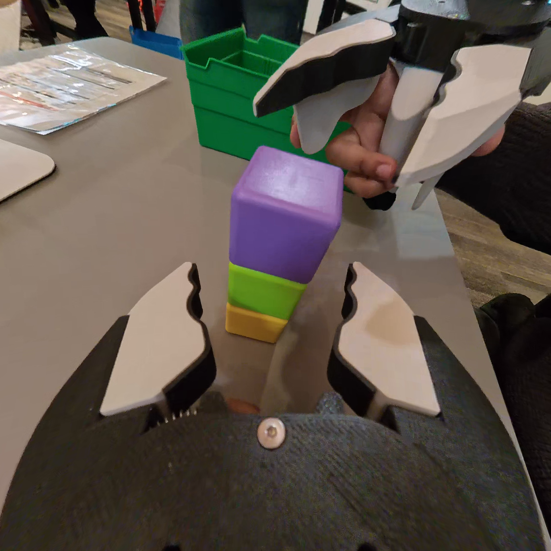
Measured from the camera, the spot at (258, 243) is ninety-seven millimetres away.
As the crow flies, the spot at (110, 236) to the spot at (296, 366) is two hundred millimetres.
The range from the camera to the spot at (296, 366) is one hundred seventy-five millimetres.
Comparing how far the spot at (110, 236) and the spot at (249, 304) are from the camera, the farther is the spot at (110, 236).
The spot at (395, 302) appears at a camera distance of ninety-three millimetres.
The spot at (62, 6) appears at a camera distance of two thousand six hundred twenty-one millimetres.
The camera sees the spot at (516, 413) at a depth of two hundred eleven millimetres.
